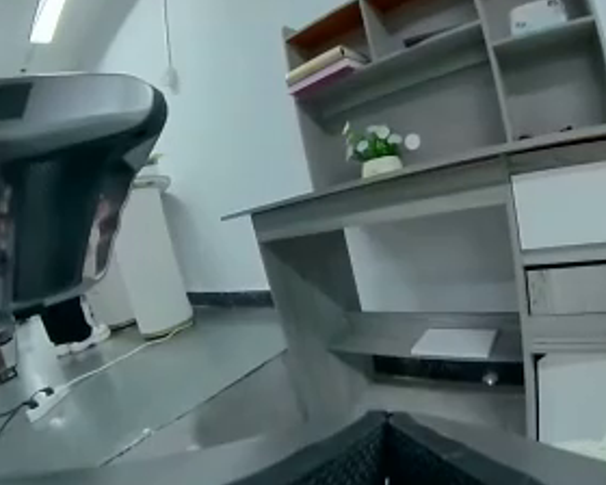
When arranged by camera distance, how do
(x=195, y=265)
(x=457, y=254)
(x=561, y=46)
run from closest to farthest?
1. (x=561, y=46)
2. (x=457, y=254)
3. (x=195, y=265)

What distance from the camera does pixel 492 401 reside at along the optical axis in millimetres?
838

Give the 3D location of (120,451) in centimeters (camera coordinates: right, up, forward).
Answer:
(-43.7, -45.5, 65.1)

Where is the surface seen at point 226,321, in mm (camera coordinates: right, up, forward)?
(-383, -380, 1604)

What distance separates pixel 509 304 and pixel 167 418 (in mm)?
998

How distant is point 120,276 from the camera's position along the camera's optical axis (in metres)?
2.017

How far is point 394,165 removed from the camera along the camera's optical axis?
931 millimetres

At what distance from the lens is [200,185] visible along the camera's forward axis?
5.916 ft

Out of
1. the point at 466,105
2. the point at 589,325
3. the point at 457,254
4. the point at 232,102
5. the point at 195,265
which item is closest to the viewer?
the point at 589,325

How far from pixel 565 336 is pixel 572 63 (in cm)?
68.7

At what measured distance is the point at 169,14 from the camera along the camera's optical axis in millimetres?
1747

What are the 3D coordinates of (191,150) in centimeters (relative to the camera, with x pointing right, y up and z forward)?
(-61.8, 49.6, 179.3)

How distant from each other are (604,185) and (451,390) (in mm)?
887

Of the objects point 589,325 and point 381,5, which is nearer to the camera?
point 589,325

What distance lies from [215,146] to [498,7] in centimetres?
135.8

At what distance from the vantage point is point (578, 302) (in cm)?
39.7

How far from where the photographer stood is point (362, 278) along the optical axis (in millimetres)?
1184

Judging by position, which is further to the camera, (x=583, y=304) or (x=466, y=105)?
(x=466, y=105)

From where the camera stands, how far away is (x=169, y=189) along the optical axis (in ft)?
6.727

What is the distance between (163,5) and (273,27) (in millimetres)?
1102

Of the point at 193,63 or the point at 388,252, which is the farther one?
the point at 193,63

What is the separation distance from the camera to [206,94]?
63.48 inches

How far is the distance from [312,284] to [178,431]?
549 mm
